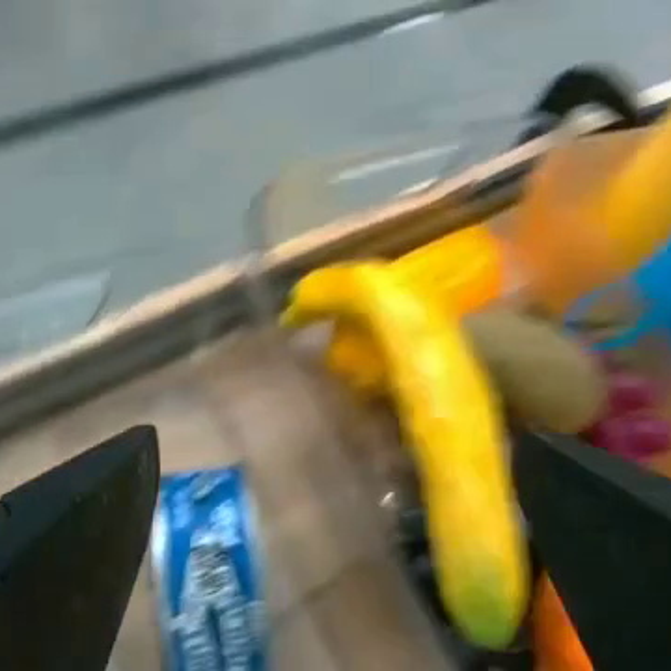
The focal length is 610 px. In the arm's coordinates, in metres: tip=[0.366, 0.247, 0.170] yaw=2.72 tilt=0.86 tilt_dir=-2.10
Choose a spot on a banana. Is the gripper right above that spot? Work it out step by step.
Banana: at (431, 429)
Going straight down, the gripper lands at: (259, 581)
Error right in the picture ≈ 0.053 m
Error up in the picture ≈ 0.039 m
Picture right, in the arm's axes = (cos(yaw), sin(yaw)) = (cos(2.72), sin(2.72)) = (-0.912, 0.409)
Picture up, in the arm's axes = (-sin(yaw), cos(yaw)) = (-0.409, -0.912)
Move = error right * picture right + error up * picture up = 0.053 * (-0.912, 0.409) + 0.039 * (-0.409, -0.912) = (-0.064, -0.014) m
New position = tip + move = (0.366, 0.247) + (-0.064, -0.014) = (0.302, 0.233) m
Length of the move = sqrt((-0.064)^2 + (-0.014)^2) = 0.066 m
Lined up (within 0.02 m)? 0.066 >= 0.02, so no
